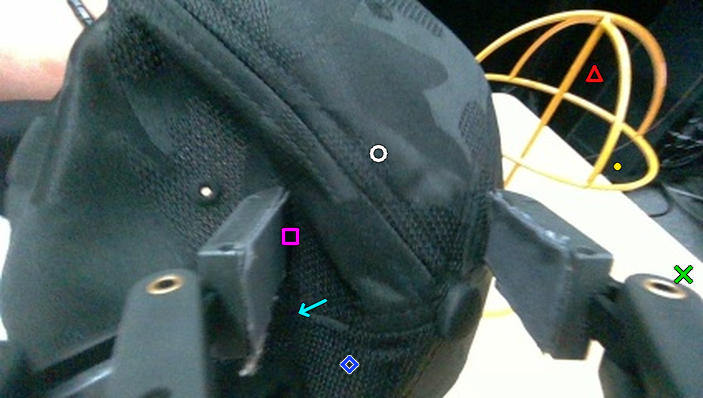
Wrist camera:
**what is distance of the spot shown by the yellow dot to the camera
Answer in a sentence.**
The z-distance from the camera to the spot shown by the yellow dot is 153.3 cm.

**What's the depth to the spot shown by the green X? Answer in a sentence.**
Measured from the camera, the spot shown by the green X is 44.6 cm away.

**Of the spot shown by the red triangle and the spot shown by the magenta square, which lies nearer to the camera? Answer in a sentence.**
Looking at the spot shown by the red triangle and the spot shown by the magenta square, what sits nearer the lens is the spot shown by the magenta square.

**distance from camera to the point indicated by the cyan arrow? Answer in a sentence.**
From the look of it, the point indicated by the cyan arrow is 9.4 cm from the camera.

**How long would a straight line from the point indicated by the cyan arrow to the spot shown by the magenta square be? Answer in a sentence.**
The actual distance between the point indicated by the cyan arrow and the spot shown by the magenta square is close to 2.1 cm.

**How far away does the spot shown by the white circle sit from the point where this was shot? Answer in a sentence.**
In camera coordinates, the spot shown by the white circle has a depth of 8.7 cm.

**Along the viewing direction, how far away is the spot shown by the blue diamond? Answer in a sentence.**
The distance between the lens and the spot shown by the blue diamond is 9.5 cm.

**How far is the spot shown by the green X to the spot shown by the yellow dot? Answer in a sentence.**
The distance from the spot shown by the green X to the spot shown by the yellow dot is 132.8 cm.

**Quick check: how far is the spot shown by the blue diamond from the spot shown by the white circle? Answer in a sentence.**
The Euclidean distance from the spot shown by the blue diamond to the spot shown by the white circle measures 5.5 cm.

